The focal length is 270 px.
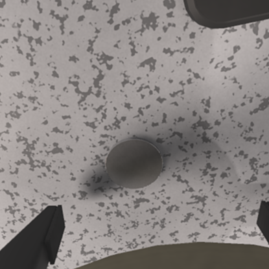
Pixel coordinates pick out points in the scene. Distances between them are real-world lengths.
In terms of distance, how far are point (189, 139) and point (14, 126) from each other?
0.217ft

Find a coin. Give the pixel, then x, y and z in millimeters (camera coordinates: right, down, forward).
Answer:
(133,163), at (0, 11, 106)

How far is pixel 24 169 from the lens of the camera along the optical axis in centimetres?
10.8

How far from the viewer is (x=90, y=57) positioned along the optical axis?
0.09m

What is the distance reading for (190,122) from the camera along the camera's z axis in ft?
0.34

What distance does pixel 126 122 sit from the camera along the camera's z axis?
10.2 centimetres

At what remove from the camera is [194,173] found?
11.2 cm

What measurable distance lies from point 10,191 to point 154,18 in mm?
87

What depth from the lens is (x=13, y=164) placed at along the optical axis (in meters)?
0.11

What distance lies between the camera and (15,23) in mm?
86

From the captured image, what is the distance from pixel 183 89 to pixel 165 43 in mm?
17

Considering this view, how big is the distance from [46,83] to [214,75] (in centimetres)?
5.8

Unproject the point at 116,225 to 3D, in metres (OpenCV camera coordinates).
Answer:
(-0.008, 0.041, 0.121)

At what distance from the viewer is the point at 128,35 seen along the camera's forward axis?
8.9 centimetres

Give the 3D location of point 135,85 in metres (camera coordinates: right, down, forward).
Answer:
(0.000, -0.017, 0.096)
